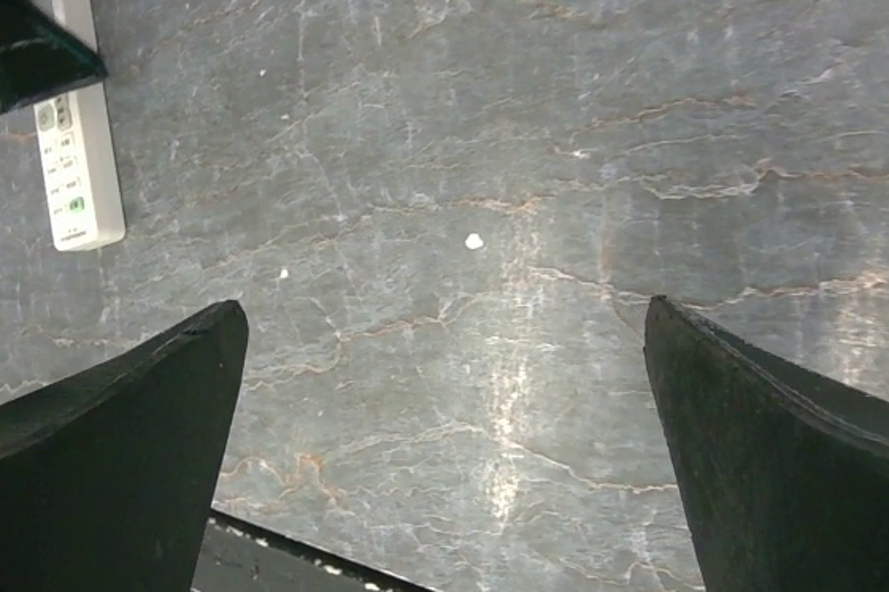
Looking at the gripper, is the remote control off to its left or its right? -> left
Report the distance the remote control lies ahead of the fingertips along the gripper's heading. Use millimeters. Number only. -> 153
